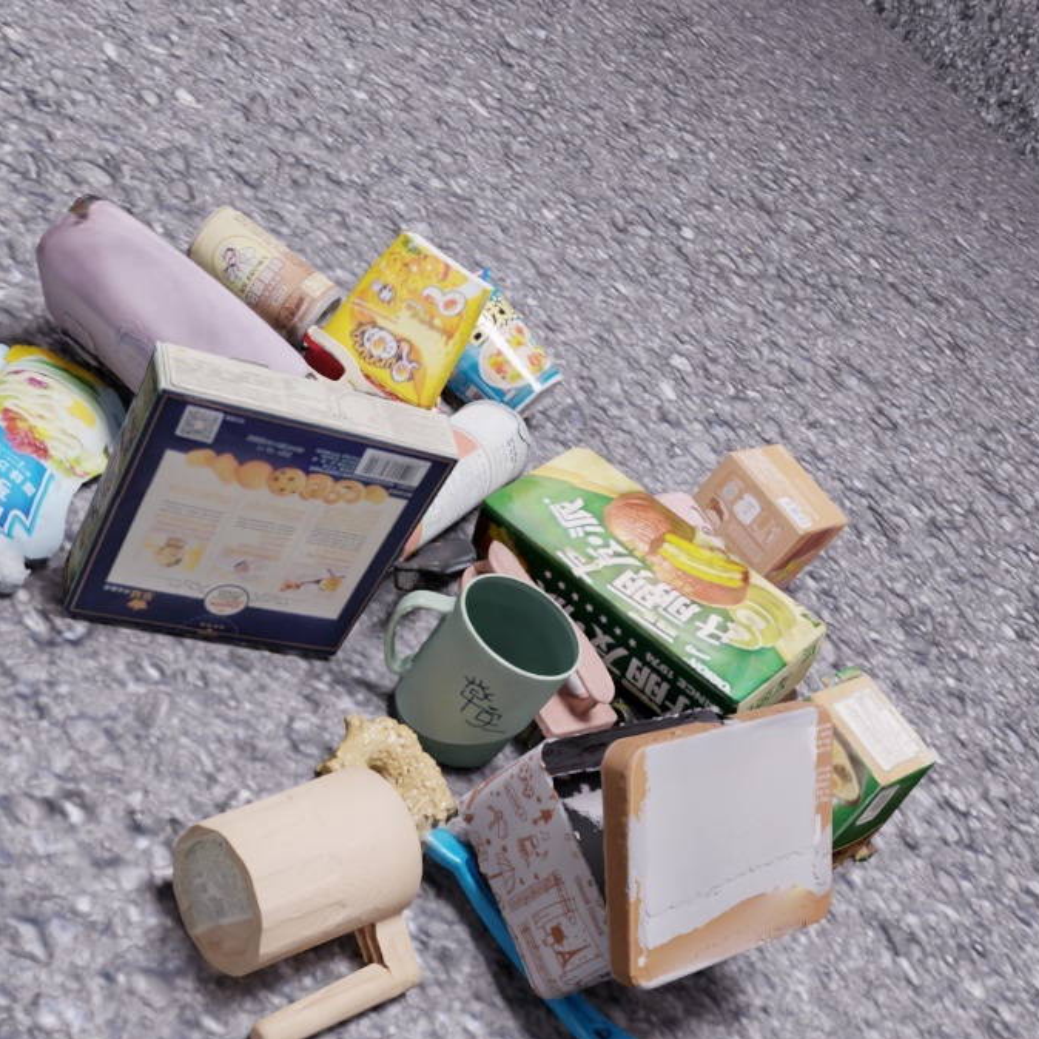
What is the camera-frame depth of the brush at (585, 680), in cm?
95.8
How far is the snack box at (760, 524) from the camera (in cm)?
118.9
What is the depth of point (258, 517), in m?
0.805
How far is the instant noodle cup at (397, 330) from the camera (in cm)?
107.1
